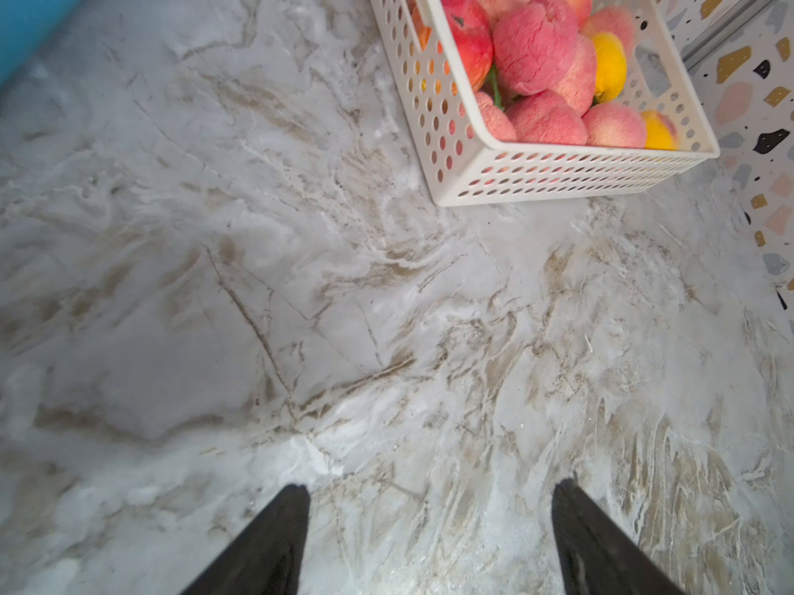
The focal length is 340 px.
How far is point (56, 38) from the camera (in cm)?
18.1
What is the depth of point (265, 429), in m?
0.180
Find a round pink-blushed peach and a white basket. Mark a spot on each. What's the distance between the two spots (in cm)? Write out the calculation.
Round pink-blushed peach: at (534, 33), depth ~ 23.2 cm
White basket: at (478, 170), depth ~ 22.3 cm
Offset in the image plane ~ 10.0 cm
Depth offset = 23.2 - 22.3 = 0.9 cm
Total distance = sqrt(offset in the image plane**2 + depth offset**2) = sqrt(10.0**2 + 0.9**2) = 10.0 cm
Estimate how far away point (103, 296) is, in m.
0.163
